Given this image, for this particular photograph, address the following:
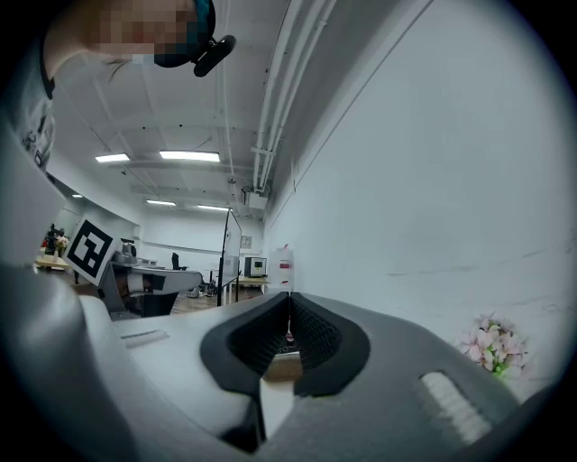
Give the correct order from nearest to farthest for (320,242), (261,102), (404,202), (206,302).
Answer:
1. (404,202)
2. (320,242)
3. (261,102)
4. (206,302)

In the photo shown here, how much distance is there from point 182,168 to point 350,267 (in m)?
4.218

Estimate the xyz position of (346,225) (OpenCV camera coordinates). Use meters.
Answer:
(0.339, -0.018, 0.770)

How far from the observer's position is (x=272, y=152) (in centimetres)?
186.1

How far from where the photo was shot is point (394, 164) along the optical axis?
18.39 inches

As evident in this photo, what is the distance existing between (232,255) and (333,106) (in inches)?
81.54

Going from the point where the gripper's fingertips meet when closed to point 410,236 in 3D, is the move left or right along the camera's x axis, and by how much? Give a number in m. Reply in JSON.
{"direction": "right", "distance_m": 0.445}

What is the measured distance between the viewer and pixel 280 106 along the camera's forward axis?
3.826 ft

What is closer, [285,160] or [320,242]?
[320,242]

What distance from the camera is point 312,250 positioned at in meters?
1.176

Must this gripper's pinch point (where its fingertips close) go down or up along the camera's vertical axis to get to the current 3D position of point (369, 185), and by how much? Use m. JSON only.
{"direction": "up", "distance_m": 0.268}

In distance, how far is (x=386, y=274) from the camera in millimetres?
477

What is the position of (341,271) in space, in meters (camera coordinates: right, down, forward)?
(0.312, 0.256, 0.767)

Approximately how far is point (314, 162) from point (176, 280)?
4.596 feet

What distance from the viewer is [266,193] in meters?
3.445

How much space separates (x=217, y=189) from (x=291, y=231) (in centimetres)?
343.3

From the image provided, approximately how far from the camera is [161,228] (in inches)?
171.69

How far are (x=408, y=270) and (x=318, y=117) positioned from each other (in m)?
1.673

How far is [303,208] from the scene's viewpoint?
1.480 m

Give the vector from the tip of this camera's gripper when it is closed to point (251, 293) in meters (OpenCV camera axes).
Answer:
(-1.239, 2.101, 4.061)

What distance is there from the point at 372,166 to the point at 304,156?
1.238m

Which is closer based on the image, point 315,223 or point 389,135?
point 389,135

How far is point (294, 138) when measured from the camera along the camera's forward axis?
210.8 cm

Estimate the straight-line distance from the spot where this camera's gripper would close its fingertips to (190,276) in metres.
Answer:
0.145

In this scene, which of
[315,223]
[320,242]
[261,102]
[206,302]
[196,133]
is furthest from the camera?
[206,302]

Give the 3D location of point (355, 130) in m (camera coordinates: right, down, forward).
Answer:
(0.414, -0.608, 0.695)

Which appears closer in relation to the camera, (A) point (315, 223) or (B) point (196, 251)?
(A) point (315, 223)
